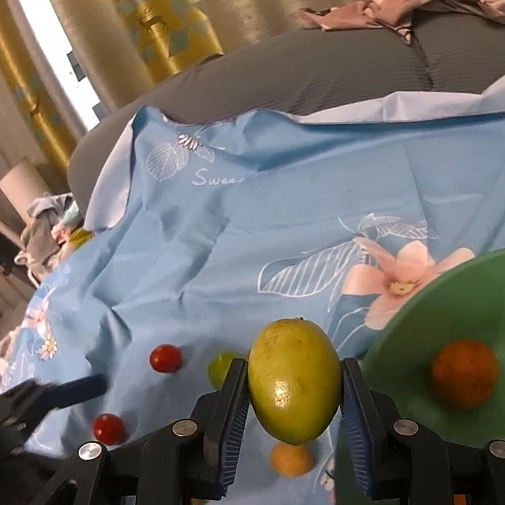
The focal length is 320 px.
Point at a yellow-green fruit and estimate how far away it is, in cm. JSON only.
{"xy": [294, 381], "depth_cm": 10.2}
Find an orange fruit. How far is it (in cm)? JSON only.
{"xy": [465, 381], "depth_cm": 15.8}
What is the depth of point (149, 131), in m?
0.490
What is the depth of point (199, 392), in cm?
25.5
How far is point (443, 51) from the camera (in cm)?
36.3
